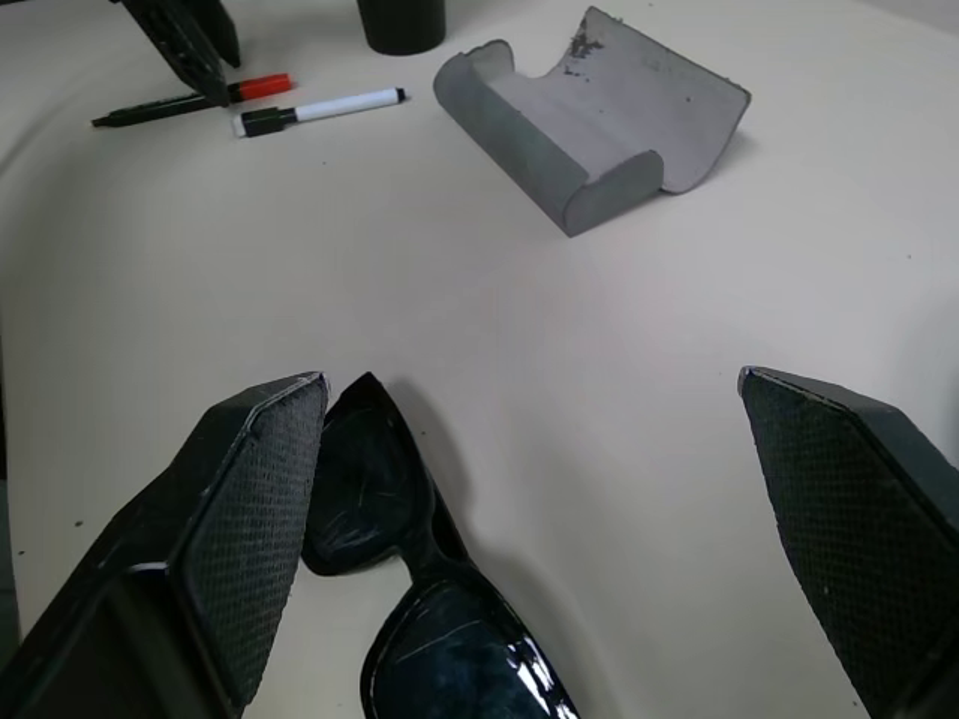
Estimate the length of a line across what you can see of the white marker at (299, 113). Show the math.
Actual size ≈ 11.2 cm
Endpoints: (233, 127), (405, 93)
Apparent size = √((405 − 233)² + (127 − 93)²) = 175 px
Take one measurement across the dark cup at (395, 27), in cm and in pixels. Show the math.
Actual size ≈ 5.9 cm
Endpoints: (364, 27), (445, 27)
Apparent size = 445 − 364 = 81 px
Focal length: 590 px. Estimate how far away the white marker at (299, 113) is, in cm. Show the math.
Distance from the camera = focal length × actual size / apparent size = 590 × 11.2 / 175 = 37.8 cm
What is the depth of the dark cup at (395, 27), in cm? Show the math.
Distance from the camera = focal length × actual size / apparent size = 590 × 5.9 / 81 = 43.0 cm
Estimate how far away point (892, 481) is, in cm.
6.5
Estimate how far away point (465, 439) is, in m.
0.229
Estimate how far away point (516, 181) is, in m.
0.317
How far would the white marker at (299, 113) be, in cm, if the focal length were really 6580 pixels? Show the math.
Distance from the camera = focal length × actual size / apparent size = 6580 × 11.2 / 175 = 421.1 cm
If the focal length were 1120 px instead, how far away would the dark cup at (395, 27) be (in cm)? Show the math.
Distance from the camera = focal length × actual size / apparent size = 1120 × 5.9 / 81 = 81.6 cm
